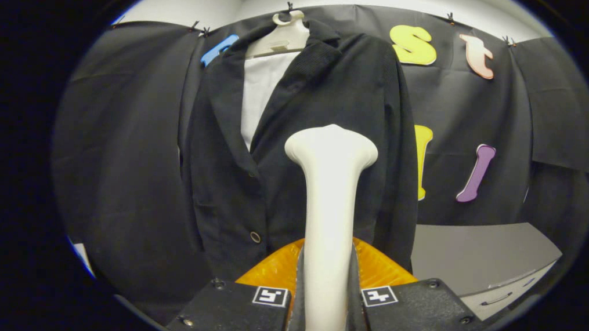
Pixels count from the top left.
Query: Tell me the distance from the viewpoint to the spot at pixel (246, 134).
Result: approx. 29.9 cm
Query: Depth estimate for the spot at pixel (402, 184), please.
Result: approx. 23.5 cm
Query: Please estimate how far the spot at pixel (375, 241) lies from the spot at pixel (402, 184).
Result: approx. 11.6 cm
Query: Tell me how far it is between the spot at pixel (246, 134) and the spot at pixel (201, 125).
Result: approx. 11.0 cm
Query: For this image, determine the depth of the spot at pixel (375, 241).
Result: approx. 25.6 cm
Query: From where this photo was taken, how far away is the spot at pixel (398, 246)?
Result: approx. 23.2 cm
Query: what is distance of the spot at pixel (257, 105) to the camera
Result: approx. 28.8 cm
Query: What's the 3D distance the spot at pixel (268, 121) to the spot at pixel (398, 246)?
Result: approx. 29.4 cm
